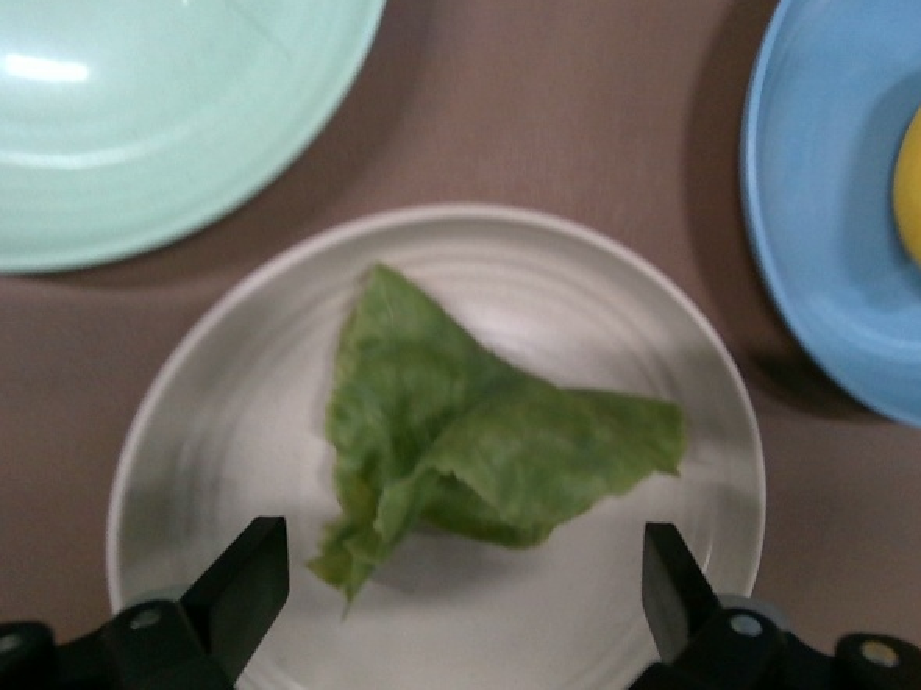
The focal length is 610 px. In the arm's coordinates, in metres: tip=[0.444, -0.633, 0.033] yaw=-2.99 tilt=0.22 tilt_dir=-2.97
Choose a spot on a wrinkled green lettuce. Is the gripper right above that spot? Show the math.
Wrinkled green lettuce: at (453, 439)
Going straight down, the gripper lands at: (456, 522)
Error right in the picture ≈ -0.002 m
Error up in the picture ≈ 0.031 m
Picture right, in the arm's axes = (cos(yaw), sin(yaw)) = (cos(-2.99), sin(-2.99)) = (-0.989, -0.151)
Picture up, in the arm's axes = (-sin(yaw), cos(yaw)) = (0.151, -0.989)
Move = error right × picture right + error up × picture up = -0.002 × (-0.989, -0.151) + 0.031 × (0.151, -0.989) = (0.007, -0.030) m
New position = tip + move = (0.444, -0.633) + (0.007, -0.030) = (0.451, -0.663) m
Distance to move = √(0.007² + (-0.030)²) = 0.031 m
Lined up (within 0.02 m)? 0.031 ≥ 0.02, so no
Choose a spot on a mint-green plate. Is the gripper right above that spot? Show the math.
Mint-green plate: at (172, 69)
Going straight down, the gripper lands at: (456, 522)
Error right in the picture ≈ -0.076 m
Error up in the picture ≈ 0.134 m
Picture right, in the arm's axes = (cos(yaw), sin(yaw)) = (cos(-2.99), sin(-2.99)) = (-0.989, -0.151)
Picture up, in the arm's axes = (-sin(yaw), cos(yaw)) = (0.151, -0.989)
Move = error right × picture right + error up × picture up = -0.076 × (-0.989, -0.151) + 0.134 × (0.151, -0.989) = (0.095, -0.121) m
New position = tip + move = (0.444, -0.633) + (0.095, -0.121) = (0.539, -0.754) m
Distance to move = √(0.095² + (-0.121)²) = 0.154 m
Lined up (within 0.02 m)? 0.154 ≥ 0.02, so no
